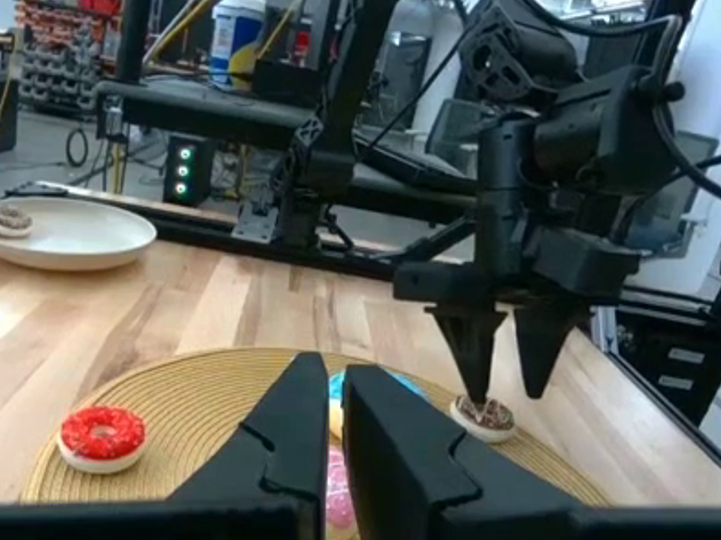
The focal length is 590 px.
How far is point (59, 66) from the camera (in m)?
4.19
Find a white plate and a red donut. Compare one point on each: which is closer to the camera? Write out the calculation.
White plate: at (88, 237), depth ≈ 67.7 cm
Red donut: at (101, 436), depth ≈ 33.1 cm
Comparison: 33.1 < 67.7
Closer to the camera: red donut
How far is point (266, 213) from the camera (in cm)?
81.7
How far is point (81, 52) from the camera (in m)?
4.14
